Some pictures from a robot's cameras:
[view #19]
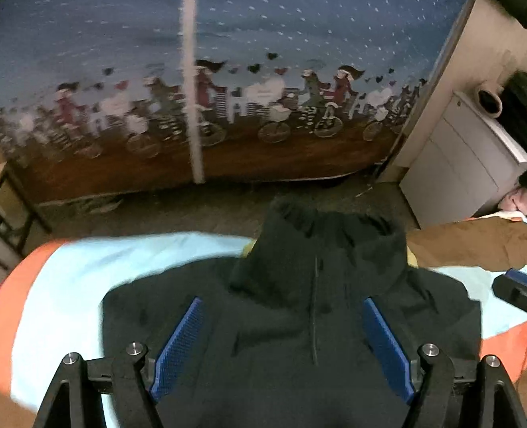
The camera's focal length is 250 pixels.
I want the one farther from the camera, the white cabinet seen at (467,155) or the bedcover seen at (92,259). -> The white cabinet.
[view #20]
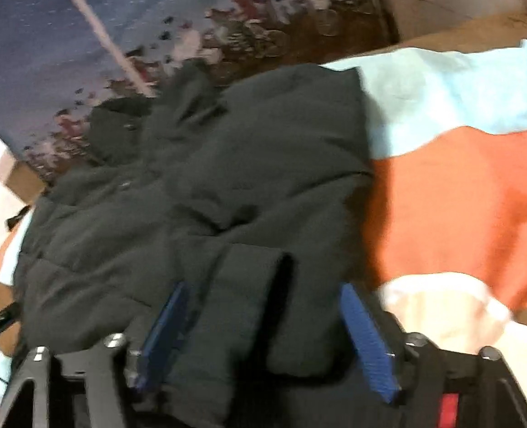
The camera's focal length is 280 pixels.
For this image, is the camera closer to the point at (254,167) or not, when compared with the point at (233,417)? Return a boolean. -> False
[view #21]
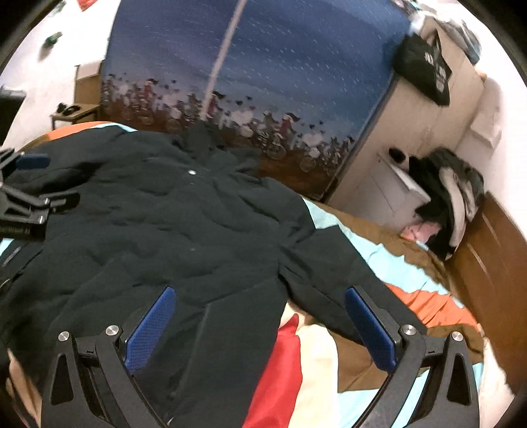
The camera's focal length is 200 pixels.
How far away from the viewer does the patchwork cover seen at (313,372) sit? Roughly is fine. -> 26 centimeters.
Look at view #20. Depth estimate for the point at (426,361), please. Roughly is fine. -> 6 centimeters.
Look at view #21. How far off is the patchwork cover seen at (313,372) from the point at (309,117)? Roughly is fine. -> 98 centimeters.
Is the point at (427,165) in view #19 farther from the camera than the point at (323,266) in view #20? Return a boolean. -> True
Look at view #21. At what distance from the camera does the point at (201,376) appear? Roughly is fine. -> 19 centimeters.
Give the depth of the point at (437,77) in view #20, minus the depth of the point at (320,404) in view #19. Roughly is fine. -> 3 centimeters.
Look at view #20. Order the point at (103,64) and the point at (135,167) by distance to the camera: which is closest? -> The point at (135,167).
